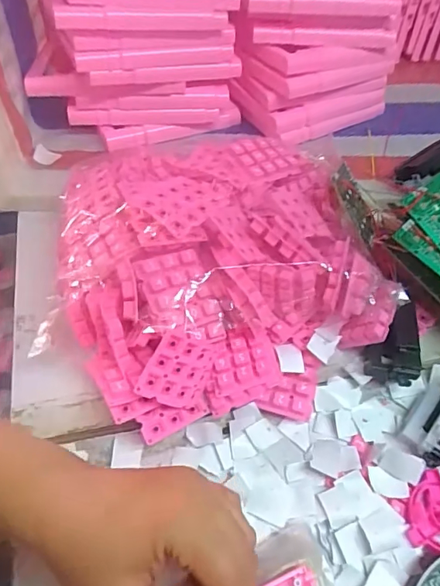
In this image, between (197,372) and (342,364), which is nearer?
(197,372)

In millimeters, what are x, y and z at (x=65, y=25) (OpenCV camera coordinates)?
(-136, -236, 422)

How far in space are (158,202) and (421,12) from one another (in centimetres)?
51.6

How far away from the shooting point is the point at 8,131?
0.463 m

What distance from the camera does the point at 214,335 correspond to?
353 mm

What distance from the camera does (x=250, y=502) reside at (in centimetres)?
33.7

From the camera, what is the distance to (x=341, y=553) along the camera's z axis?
1.033 feet

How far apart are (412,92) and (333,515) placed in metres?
0.545

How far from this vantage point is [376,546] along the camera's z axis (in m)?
0.312

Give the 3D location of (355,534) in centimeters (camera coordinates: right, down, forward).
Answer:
(9.2, 16.4, 32.0)

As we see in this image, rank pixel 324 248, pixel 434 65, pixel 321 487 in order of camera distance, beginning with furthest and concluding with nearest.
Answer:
pixel 434 65, pixel 324 248, pixel 321 487

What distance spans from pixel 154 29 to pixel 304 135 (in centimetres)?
19.9

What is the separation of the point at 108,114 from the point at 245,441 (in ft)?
1.203

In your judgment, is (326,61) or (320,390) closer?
(320,390)

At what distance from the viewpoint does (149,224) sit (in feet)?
1.142

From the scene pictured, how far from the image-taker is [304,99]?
0.517 meters

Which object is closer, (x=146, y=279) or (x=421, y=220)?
(x=146, y=279)

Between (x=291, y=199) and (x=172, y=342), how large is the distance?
16.6 cm

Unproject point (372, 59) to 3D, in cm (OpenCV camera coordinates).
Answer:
(17.5, -26.6, 53.1)

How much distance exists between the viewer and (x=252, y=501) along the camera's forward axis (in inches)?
13.29

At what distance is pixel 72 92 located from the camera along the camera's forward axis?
489 mm

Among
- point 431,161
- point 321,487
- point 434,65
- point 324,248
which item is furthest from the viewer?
point 434,65

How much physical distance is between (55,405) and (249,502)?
160 mm
